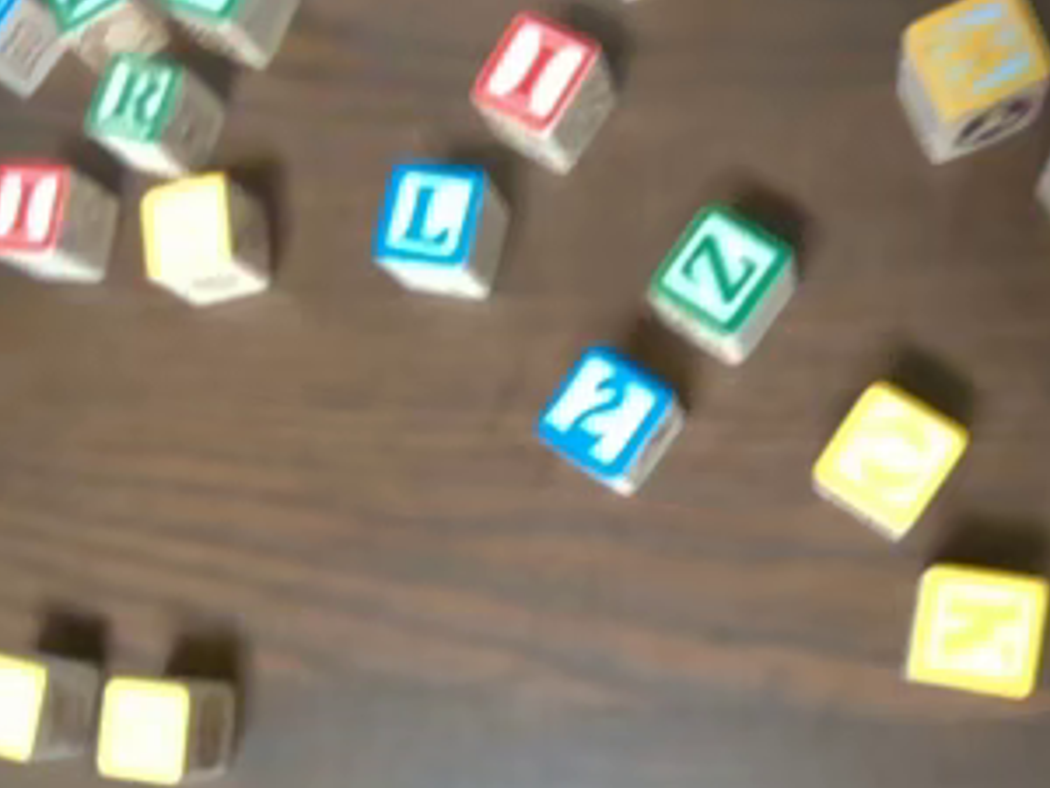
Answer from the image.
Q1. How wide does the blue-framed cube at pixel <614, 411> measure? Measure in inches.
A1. 1.4 inches.

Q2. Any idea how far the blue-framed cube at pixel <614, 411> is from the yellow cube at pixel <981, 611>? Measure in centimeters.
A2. 11.3 centimeters.

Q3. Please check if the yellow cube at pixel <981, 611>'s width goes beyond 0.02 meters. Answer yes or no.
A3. Yes.

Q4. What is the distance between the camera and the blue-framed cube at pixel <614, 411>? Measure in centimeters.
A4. 32.5 centimeters.

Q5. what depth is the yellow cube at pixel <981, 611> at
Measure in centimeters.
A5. 29.5 centimeters.

